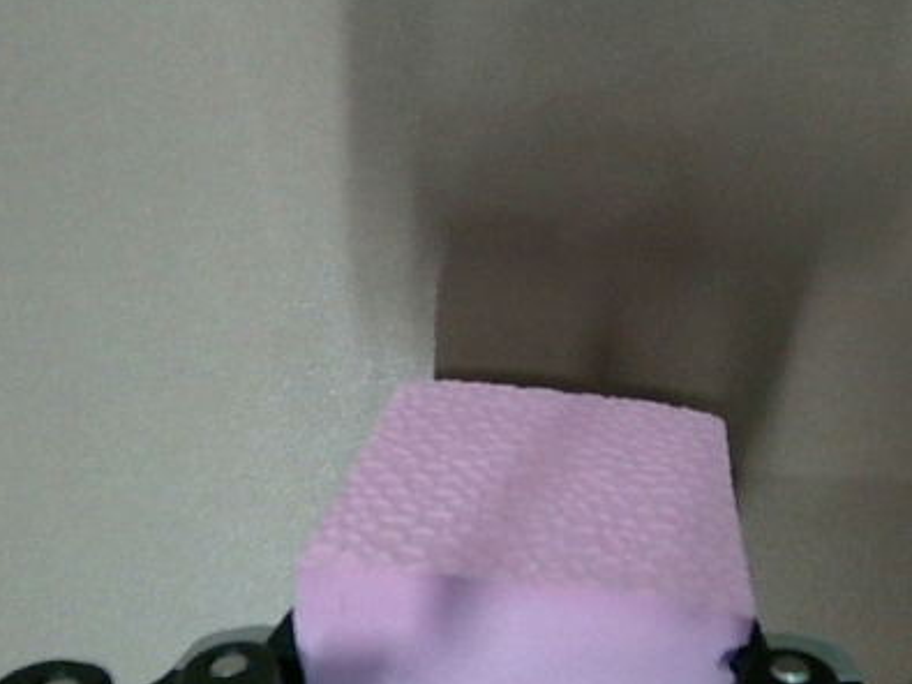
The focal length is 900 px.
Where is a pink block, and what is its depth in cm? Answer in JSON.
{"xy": [522, 588], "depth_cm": 11.4}
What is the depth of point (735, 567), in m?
0.124
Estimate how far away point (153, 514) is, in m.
0.194
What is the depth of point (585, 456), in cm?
14.6
